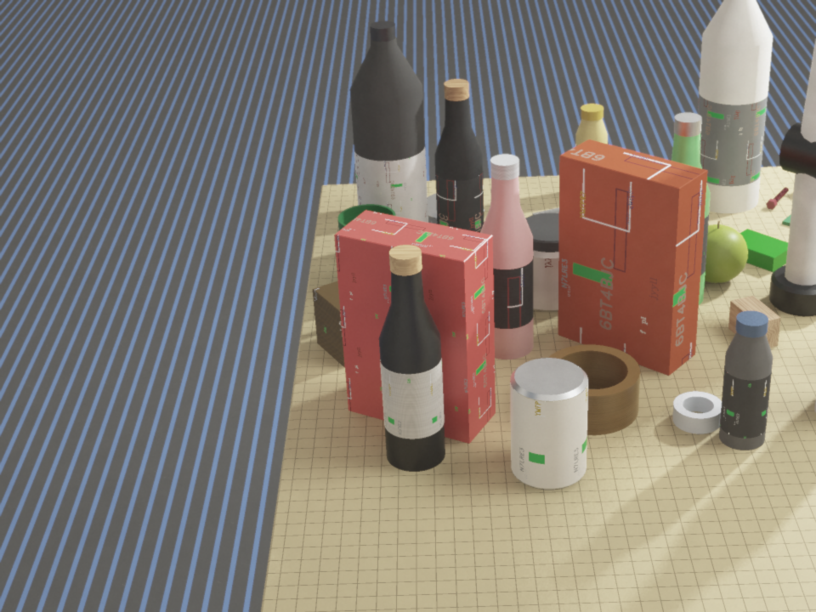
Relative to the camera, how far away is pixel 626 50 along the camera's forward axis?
4.71 m

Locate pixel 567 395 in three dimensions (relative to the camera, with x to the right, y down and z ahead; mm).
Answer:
(149, 84, 1277)

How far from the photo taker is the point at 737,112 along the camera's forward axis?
1.77m

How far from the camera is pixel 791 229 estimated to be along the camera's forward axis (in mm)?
1572

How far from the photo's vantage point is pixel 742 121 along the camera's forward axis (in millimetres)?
1776

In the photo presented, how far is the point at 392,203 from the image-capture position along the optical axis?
1.69 meters

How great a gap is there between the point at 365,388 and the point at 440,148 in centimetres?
39.0

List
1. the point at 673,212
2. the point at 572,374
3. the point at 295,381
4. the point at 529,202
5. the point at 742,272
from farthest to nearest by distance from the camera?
the point at 529,202 → the point at 742,272 → the point at 295,381 → the point at 673,212 → the point at 572,374

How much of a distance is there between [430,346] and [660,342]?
310 mm

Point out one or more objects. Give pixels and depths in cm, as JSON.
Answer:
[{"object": "bottle", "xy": [510, 262], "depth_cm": 148.2}]

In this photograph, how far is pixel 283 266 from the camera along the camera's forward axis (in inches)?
134.81

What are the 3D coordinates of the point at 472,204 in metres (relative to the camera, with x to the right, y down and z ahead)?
(0.080, -0.127, 1.715)

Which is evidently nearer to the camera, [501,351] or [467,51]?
[501,351]

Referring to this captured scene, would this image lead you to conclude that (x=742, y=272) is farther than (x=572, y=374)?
Yes

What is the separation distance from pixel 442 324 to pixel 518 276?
6.94 inches

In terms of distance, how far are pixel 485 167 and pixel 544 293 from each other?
2316 millimetres

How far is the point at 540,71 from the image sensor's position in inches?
179.76

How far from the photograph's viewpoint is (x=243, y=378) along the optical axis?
297.2 cm
